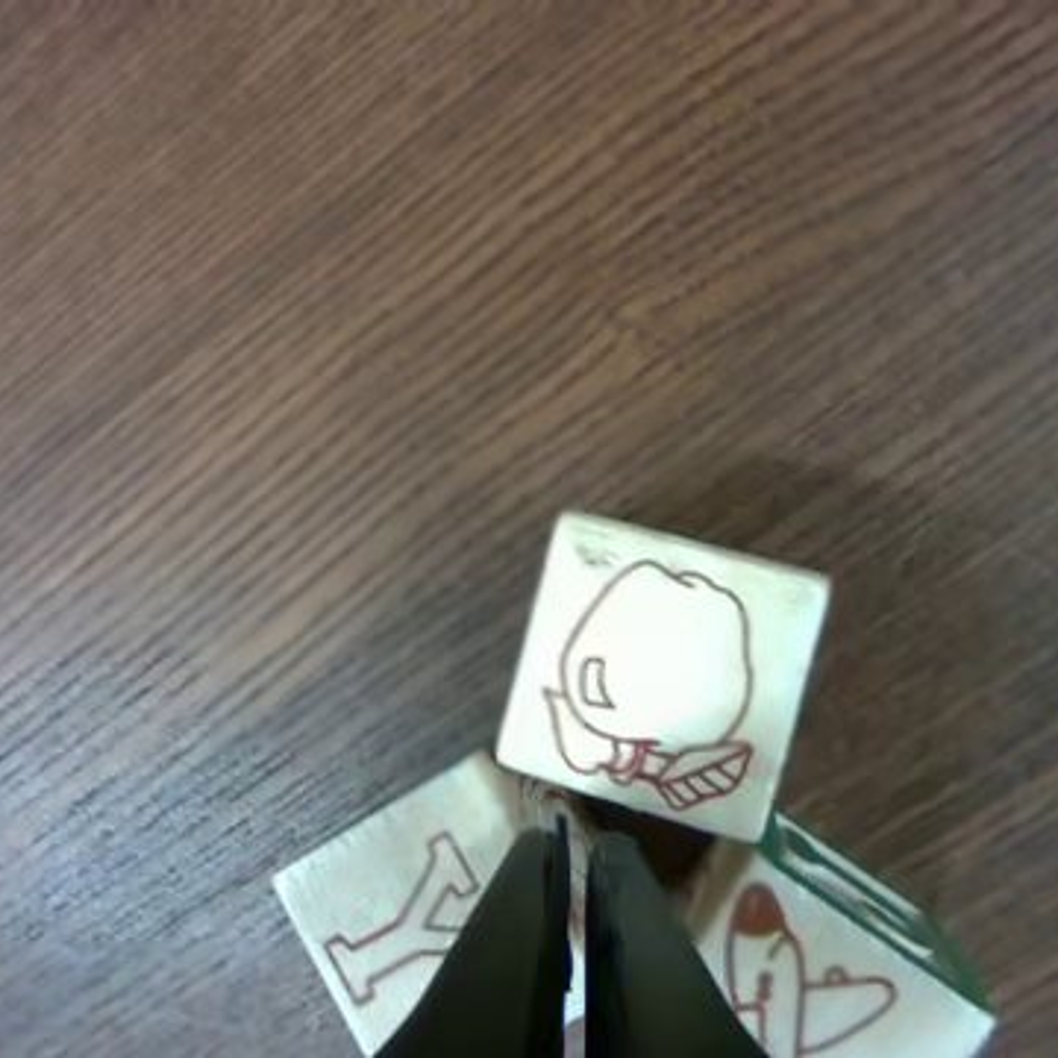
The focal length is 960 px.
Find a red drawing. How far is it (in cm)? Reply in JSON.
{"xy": [412, 938], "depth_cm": 10.5}
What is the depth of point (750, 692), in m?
0.10
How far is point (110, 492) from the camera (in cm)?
14.7
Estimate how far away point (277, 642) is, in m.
0.14
